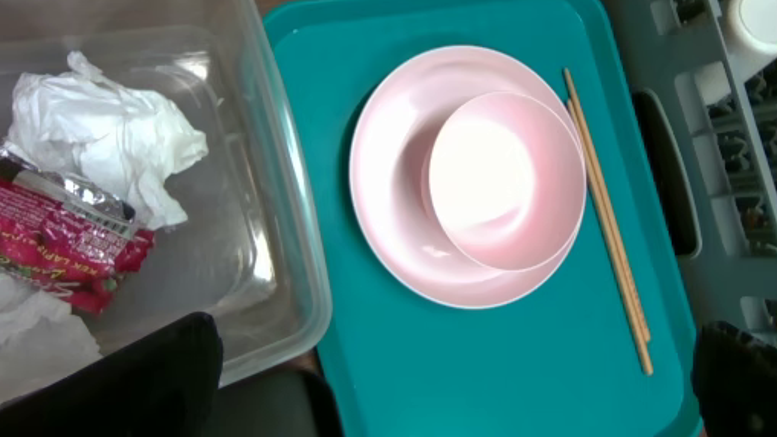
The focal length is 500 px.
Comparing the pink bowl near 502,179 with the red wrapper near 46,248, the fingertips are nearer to the red wrapper.
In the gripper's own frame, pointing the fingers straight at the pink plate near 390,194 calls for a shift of 4.7 cm to the left and 9.5 cm down.
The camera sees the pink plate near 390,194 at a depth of 33.8 cm.
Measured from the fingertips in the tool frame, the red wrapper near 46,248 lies 18.9 cm to the left, 6.2 cm down and 11.4 cm forward.
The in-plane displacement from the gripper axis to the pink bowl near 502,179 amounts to 3.3 cm to the right and 10.3 cm down.
